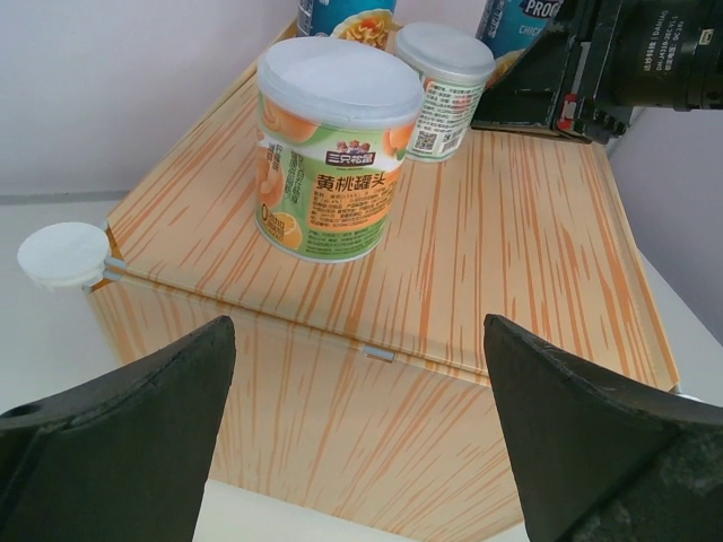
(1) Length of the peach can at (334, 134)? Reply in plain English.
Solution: Lengthwise, the peach can at (334, 134) comes in at around 10.9 centimeters.
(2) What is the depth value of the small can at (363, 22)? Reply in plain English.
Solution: The distance between the lens and the small can at (363, 22) is 36.7 centimeters.
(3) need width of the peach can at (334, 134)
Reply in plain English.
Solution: Side to side, the width of the peach can at (334, 134) is about 6.8 centimeters.
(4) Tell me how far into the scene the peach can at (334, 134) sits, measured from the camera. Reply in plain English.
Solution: The camera sees the peach can at (334, 134) at a depth of 18.2 centimeters.
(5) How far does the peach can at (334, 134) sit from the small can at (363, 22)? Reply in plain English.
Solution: Measured in 3D, the distance from the small can at (363, 22) to the peach can at (334, 134) is 24.1 centimeters.
